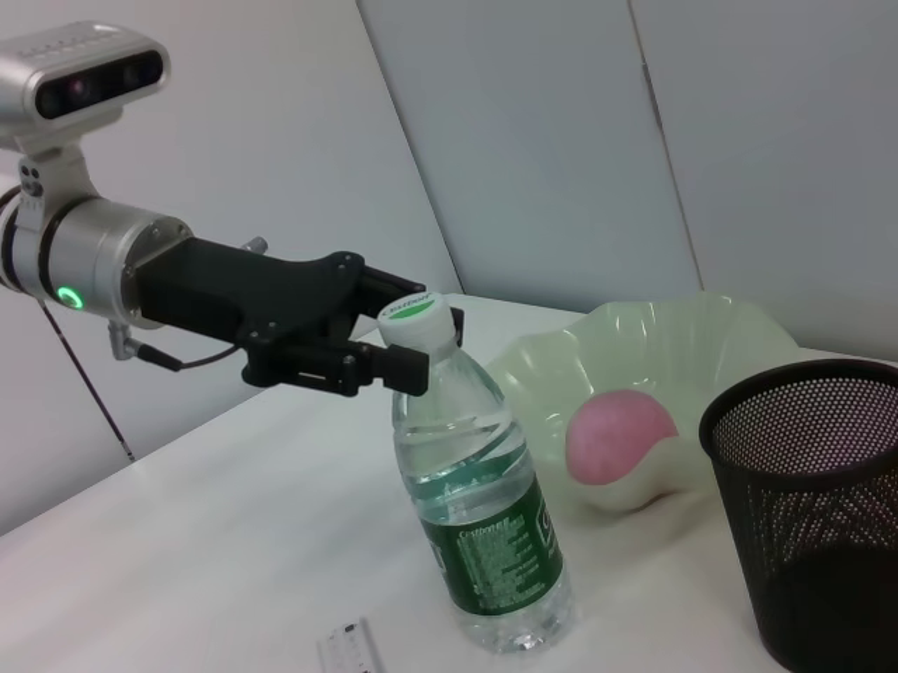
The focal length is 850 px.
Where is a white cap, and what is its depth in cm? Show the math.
Pixel: (416, 321)
Opposite edges: (382, 334), (451, 314)
Apparent size = √((451 - 382)² + (334 - 314)²) = 72 px
Physical size ≈ 3.1 cm
Distance from the camera = focal length × physical size / apparent size = 850 × 3.1 / 72 = 36.6 cm
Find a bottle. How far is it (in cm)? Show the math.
Pixel: (466, 466)
Opposite edges: (409, 493), (527, 453)
Apparent size = √((527 - 409)² + (493 - 453)²) = 125 px
Physical size ≈ 5.6 cm
Distance from the camera = focal length × physical size / apparent size = 850 × 5.6 / 125 = 38.1 cm
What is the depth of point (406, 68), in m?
0.87
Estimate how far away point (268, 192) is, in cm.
86.7
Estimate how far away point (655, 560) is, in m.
0.44
